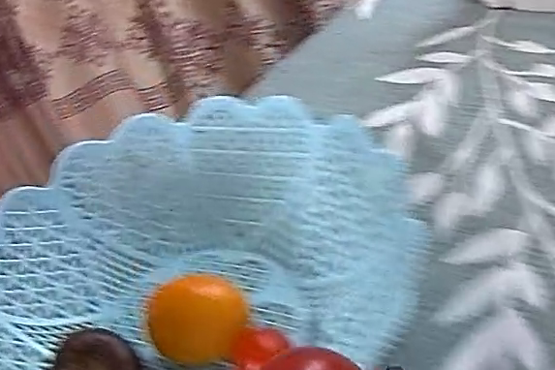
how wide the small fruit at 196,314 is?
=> 4.1 cm
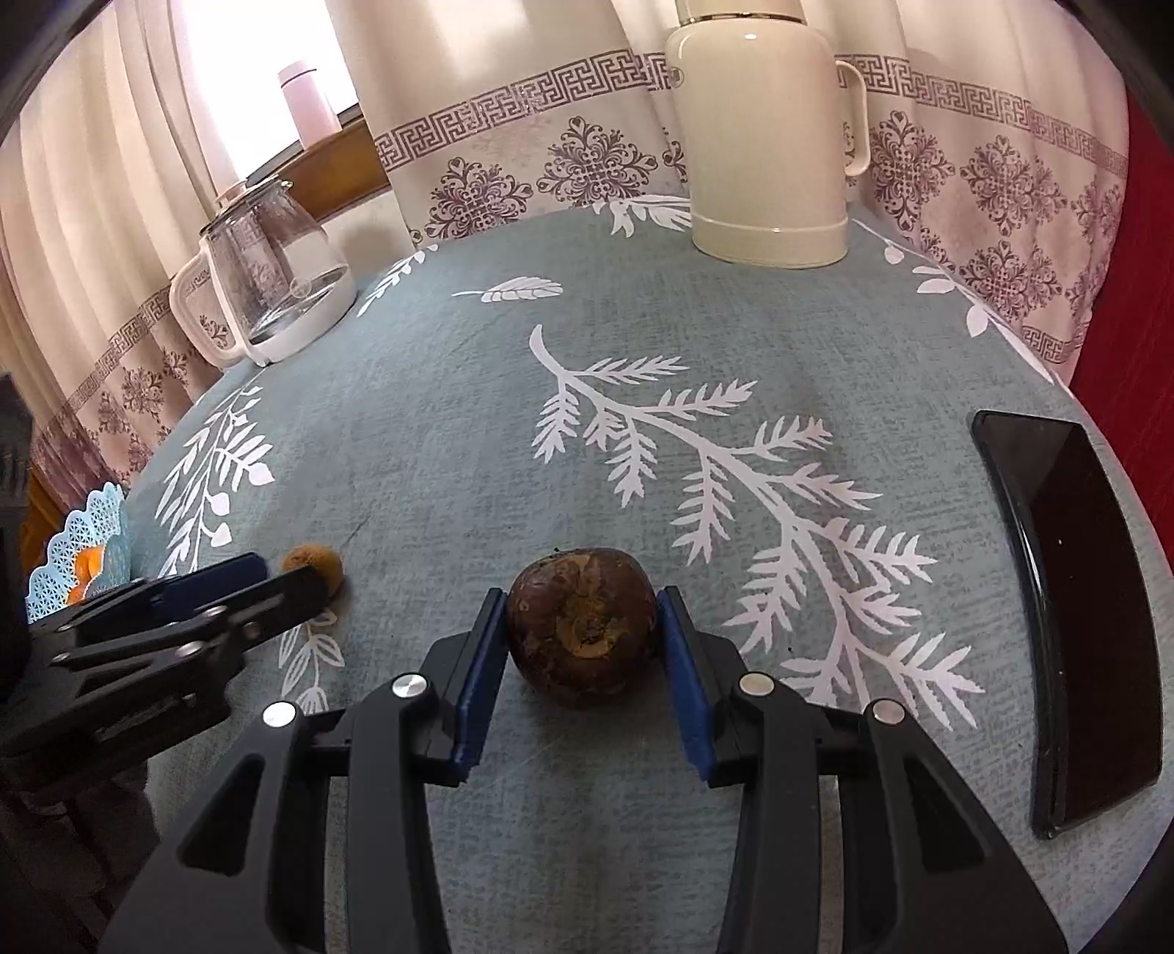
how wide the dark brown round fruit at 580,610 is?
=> 3.6 cm
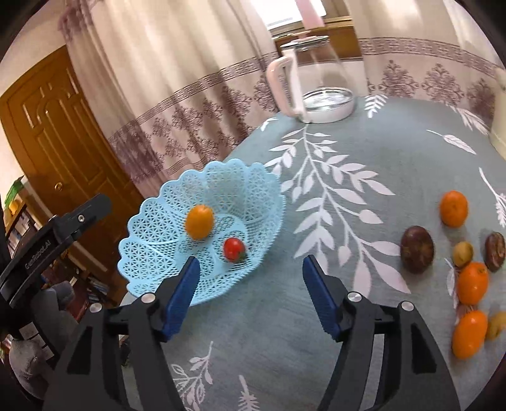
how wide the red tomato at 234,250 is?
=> 2.4 cm
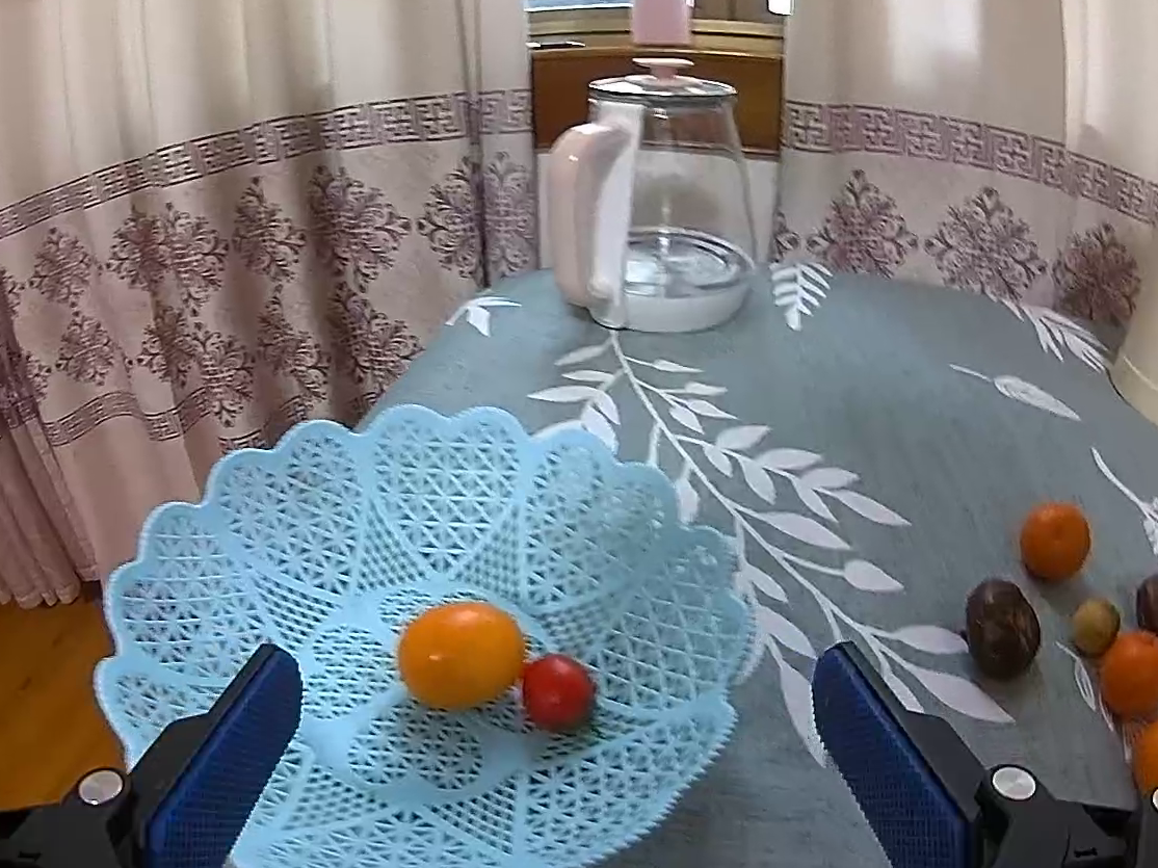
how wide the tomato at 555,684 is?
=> 2.4 cm
